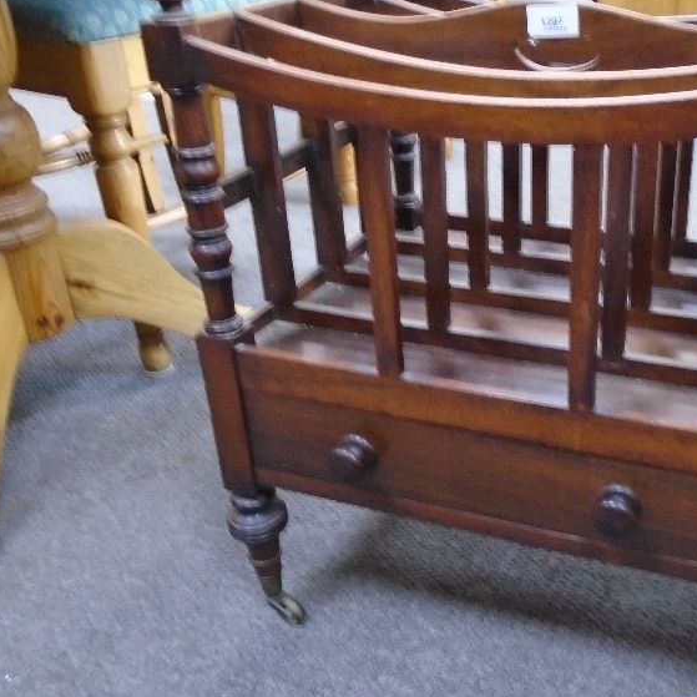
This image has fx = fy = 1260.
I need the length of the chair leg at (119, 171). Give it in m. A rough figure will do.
Around 0.36 m long.

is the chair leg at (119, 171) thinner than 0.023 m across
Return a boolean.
False

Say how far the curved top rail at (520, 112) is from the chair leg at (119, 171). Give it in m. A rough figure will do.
My estimate is 0.73 m.

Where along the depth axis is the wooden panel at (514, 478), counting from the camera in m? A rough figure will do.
The depth is 0.98 m.

